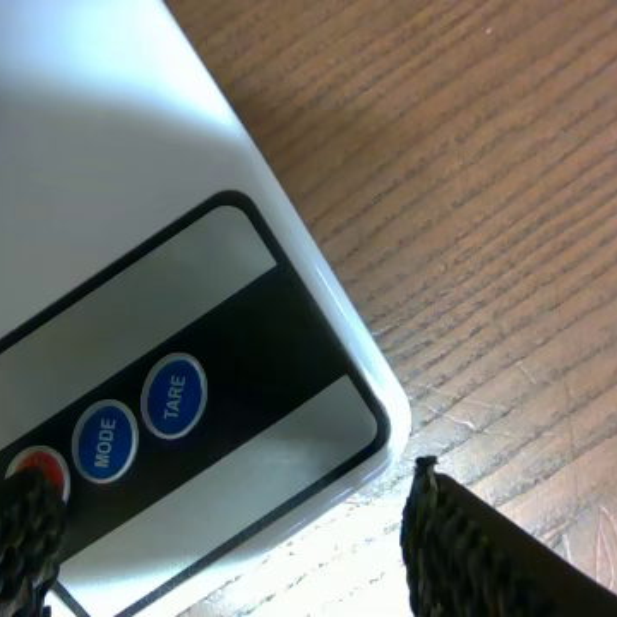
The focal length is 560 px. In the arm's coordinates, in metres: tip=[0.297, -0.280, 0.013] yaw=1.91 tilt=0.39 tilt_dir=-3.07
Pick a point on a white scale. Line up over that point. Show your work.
White scale: pixel (103, 333)
Where the gripper would land: (231, 494)
Offset right in the image ≈ -0.021 m
Offset up in the image ≈ 0.030 m
Image right, in the arm's axes = (cos(yaw), sin(yaw)) = (cos(1.91), sin(1.91)) = (-0.333, 0.943)
Image up, in the arm's axes = (-sin(yaw), cos(yaw)) = (-0.943, -0.333)
Move = offset right × image right + offset up × image up = -0.021 × (-0.333, 0.943) + 0.030 × (-0.943, -0.333) = (-0.021, -0.030) m
Target = tip + move = (0.297, -0.280) + (-0.021, -0.030) = (0.276, -0.310) m
Length of the move = √((-0.021)² + (-0.030)²) = 0.037 m
Already lined up (within 0.02 m)? 0.037 ≥ 0.02, so no
